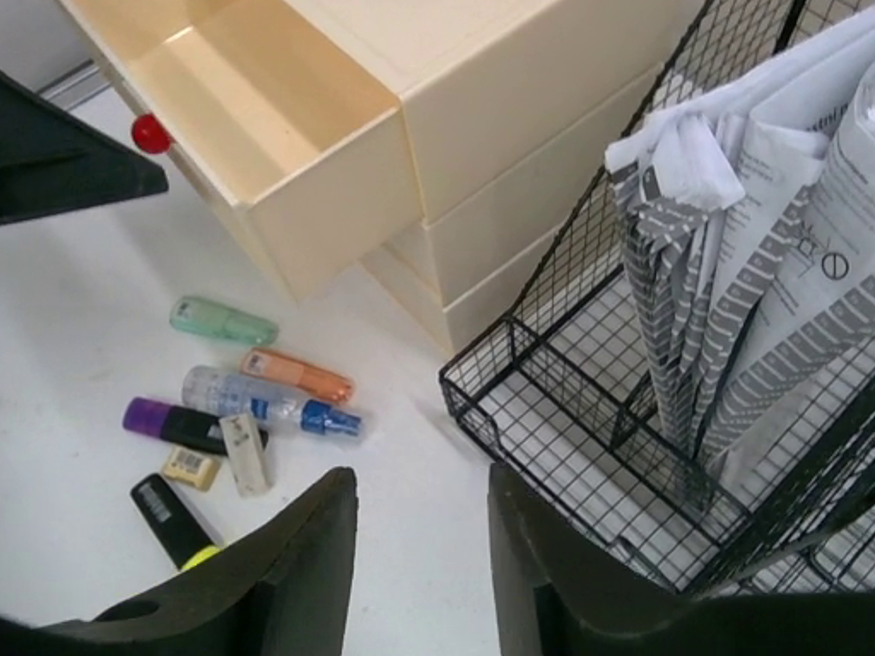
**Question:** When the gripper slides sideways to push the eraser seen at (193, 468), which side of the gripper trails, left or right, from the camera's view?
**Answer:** Right

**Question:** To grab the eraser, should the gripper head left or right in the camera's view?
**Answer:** Left

